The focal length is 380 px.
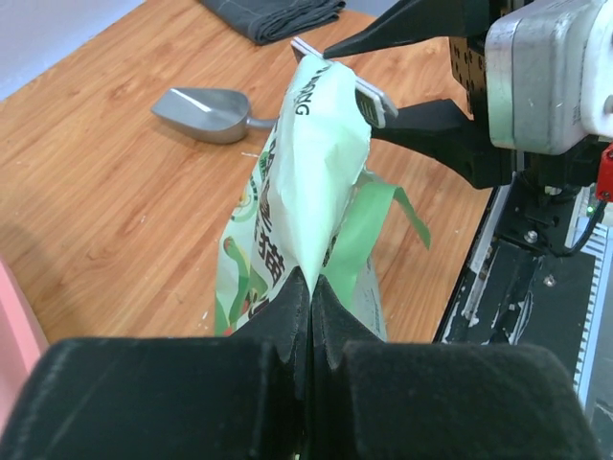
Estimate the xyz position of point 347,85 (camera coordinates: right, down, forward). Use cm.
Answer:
(1.6, -6.7, 17.0)

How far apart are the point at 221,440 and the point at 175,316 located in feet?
1.257

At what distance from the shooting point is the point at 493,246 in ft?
1.352

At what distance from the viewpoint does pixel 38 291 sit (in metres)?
0.402

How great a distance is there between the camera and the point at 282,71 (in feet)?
1.919

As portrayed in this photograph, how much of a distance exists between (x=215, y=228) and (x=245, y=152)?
0.395 feet

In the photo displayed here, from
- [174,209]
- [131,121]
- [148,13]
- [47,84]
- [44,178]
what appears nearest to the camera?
[174,209]

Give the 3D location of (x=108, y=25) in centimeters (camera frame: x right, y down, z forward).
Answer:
(-37.7, -38.4, 68.2)

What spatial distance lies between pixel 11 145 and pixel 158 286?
337 mm

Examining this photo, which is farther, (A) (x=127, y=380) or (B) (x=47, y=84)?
(B) (x=47, y=84)

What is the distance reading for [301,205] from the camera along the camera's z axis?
141mm

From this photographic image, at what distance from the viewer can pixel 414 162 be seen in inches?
18.77

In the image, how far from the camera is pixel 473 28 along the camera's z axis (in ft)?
0.531

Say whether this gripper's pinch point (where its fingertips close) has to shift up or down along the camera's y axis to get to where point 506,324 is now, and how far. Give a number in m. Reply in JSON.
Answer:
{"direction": "down", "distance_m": 0.071}

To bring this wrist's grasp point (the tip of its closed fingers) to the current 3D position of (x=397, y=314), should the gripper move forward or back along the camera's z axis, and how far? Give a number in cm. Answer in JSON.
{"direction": "forward", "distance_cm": 22.5}

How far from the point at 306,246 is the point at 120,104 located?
0.547 metres

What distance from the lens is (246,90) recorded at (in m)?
0.563

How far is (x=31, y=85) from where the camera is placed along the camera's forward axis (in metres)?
0.588

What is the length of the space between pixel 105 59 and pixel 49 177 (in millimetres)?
253

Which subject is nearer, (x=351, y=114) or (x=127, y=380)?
(x=127, y=380)

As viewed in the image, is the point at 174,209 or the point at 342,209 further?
the point at 174,209

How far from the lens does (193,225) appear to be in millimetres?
439

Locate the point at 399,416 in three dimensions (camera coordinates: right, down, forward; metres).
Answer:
(0.007, 0.015, 0.031)

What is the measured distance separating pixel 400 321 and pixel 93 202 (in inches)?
15.47

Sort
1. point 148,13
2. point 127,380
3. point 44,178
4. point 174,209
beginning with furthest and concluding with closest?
point 148,13 > point 44,178 > point 174,209 > point 127,380

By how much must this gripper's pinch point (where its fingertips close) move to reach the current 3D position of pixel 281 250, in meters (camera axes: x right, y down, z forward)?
(-0.012, -0.012, -0.001)

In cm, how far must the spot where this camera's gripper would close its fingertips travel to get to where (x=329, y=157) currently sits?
5.0
